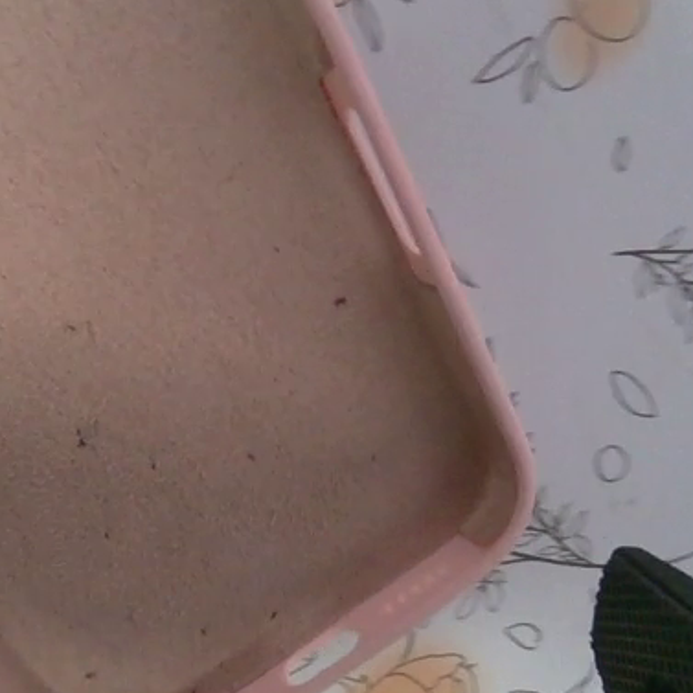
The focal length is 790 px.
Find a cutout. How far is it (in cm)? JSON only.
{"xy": [329, 651], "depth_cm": 11.5}
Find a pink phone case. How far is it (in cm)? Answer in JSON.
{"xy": [238, 688], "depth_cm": 11.2}
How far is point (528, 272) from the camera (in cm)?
11.3
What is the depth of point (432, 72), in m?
0.104
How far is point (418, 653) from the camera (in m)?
0.120
